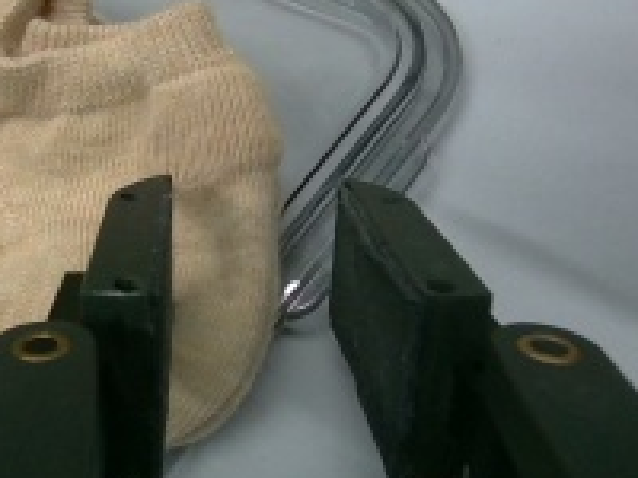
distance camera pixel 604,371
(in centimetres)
approximately 7 cm
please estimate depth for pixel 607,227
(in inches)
approximately 5 in
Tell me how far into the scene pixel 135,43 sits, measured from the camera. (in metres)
approximately 0.12 m
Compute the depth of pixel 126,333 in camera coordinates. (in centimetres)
approximately 7 cm
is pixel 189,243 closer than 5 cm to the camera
nope
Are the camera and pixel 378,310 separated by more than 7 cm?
yep
